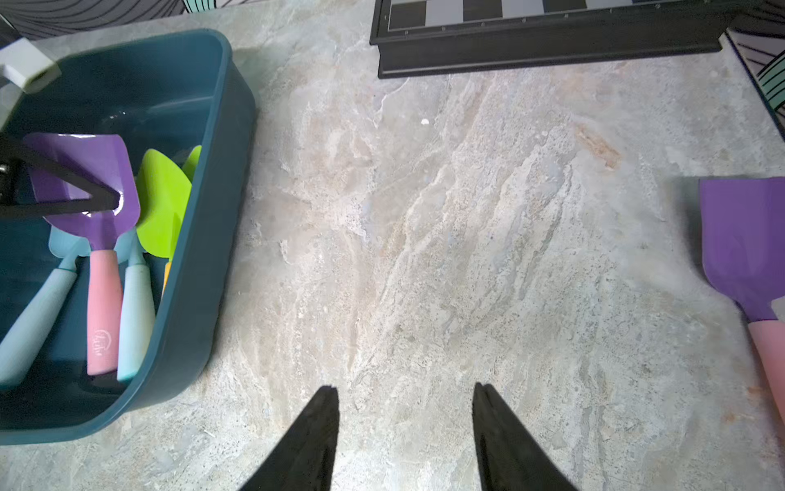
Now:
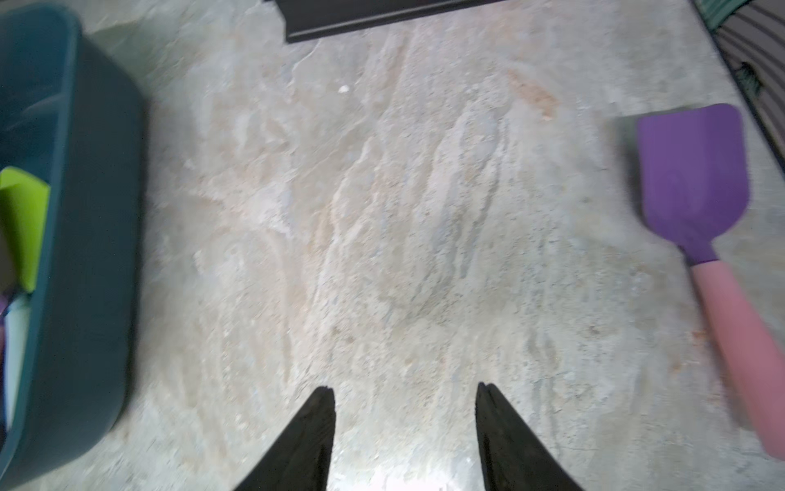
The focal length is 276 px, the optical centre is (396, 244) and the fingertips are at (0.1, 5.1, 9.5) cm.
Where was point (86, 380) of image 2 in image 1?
[190, 333]
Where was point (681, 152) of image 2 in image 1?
[741, 216]
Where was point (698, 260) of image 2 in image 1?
[755, 318]
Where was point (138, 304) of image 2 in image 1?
[229, 278]
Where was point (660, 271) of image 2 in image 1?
[715, 323]
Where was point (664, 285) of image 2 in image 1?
[719, 336]
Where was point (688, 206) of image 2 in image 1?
[747, 266]
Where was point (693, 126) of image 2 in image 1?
[754, 194]
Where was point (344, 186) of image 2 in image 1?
[418, 203]
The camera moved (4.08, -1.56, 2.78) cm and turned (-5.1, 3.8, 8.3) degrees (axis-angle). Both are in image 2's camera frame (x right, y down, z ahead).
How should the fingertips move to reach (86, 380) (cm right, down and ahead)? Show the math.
In image 1: (190, 333)
Lens distortion: small
Without the rotation = (190, 333) rotated by (5.1, -3.8, -8.3) degrees = (181, 341)
Disparity in x = 181 - 86 = 95 px
Pixels from centre = 181 - 396 = -215 px
Depth = (focal length · move right - pixels from centre · move ahead) / disparity = (276 · 4.08 - (-215) · 2.78) / 95 = (1126.08 - (-597.7)) / 95 = 1723.78 / 95 = 18.1 cm
Right of the camera ≈ -20.5 cm
Down from the camera ≈ 8.4 cm
Offset = (right, down, depth) - fingertips = (-20.5, 8.4, 18.1) - (0.1, 5.1, 9.5) = (-20.6, 3.3, 8.6) cm
Between the fingers? no
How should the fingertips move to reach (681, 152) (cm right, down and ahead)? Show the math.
In image 1: (741, 216)
Lens distortion: small, but non-square pixels can throw off triangulation
Estimated depth ≈ 19.4 cm
Right of the camera ≈ 20.1 cm
Down from the camera ≈ -6.0 cm
Offset = (right, down, depth) - fingertips = (20.1, -6.0, 19.4) - (0.1, 5.1, 9.5) = (20.0, -11.1, 9.9) cm
Between the fingers? no
